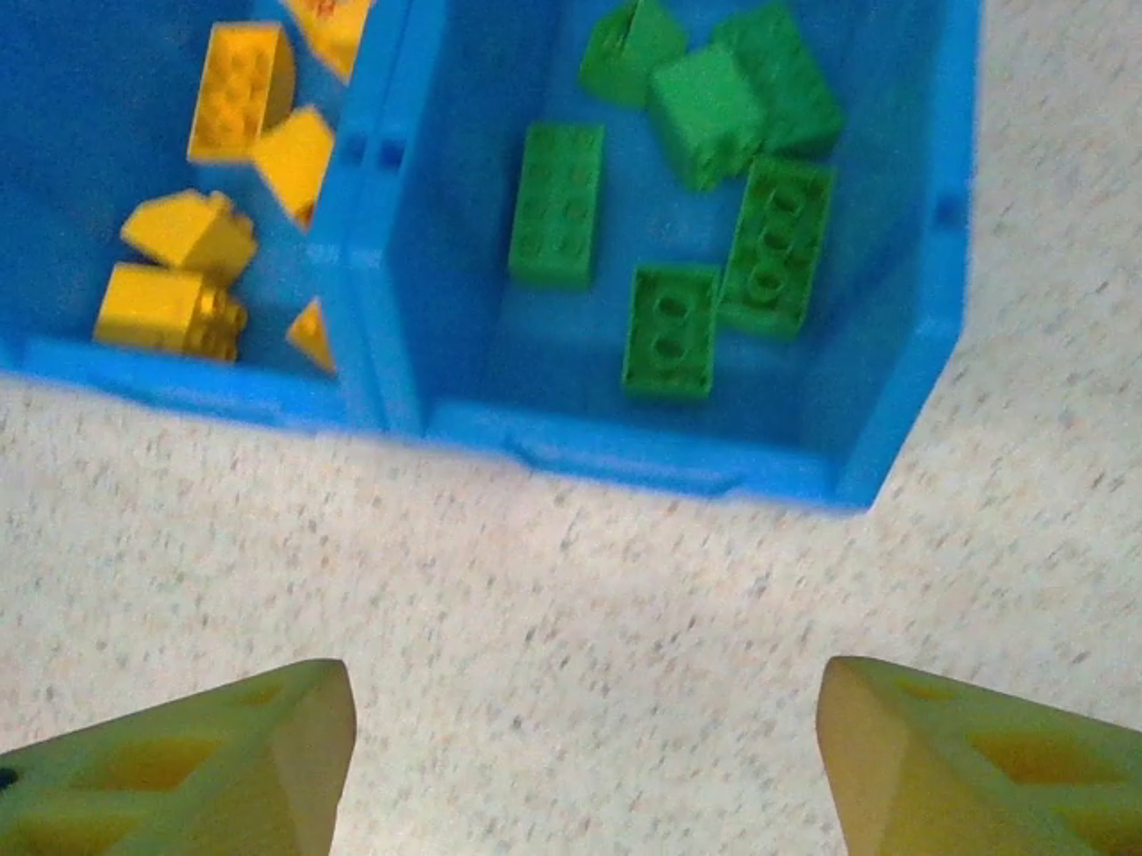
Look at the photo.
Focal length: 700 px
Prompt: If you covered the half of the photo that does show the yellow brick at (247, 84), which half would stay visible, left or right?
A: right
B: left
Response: A

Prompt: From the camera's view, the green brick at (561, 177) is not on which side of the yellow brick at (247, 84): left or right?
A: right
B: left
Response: B

